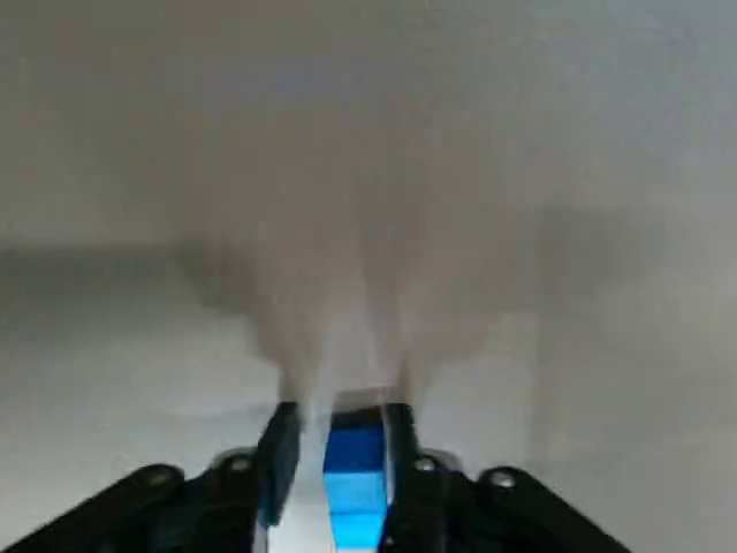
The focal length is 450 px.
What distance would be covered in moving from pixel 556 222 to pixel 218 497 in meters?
0.108

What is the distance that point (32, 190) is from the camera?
0.393ft

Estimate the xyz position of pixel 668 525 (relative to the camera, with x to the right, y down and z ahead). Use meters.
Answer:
(0.117, 0.096, 0.174)

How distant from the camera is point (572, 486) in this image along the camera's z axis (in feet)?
0.544

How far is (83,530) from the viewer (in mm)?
86

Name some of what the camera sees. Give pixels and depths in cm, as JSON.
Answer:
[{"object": "blue cube", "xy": [355, 478], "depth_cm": 13.5}]

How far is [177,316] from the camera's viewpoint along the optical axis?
0.136 m

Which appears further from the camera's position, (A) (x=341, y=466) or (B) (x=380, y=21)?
(A) (x=341, y=466)

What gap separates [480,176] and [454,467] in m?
0.101

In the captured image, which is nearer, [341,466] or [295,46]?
[295,46]

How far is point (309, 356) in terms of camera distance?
0.142 m

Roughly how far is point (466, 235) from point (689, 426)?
0.108 metres

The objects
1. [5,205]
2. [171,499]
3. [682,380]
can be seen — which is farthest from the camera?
[682,380]

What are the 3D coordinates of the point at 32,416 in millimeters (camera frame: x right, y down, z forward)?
(-117, 46, 154)

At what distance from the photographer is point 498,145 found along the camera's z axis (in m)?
0.113

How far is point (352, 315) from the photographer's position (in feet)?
0.444

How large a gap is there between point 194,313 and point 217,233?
0.028 meters

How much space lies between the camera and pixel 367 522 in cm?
14.1
